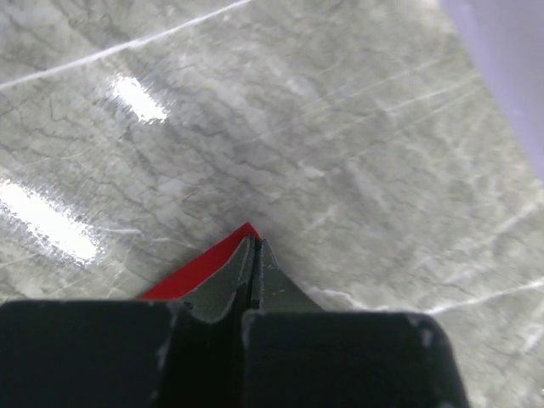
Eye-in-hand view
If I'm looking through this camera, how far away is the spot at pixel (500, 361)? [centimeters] Around 26.5 cm.
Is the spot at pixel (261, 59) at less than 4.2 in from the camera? Nope.
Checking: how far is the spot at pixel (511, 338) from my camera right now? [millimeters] Around 263 mm.
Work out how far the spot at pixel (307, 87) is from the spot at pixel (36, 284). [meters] Around 0.173 m.
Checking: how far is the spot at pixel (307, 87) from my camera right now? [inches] Around 7.1 in.
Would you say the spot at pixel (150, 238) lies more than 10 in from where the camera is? Nope.
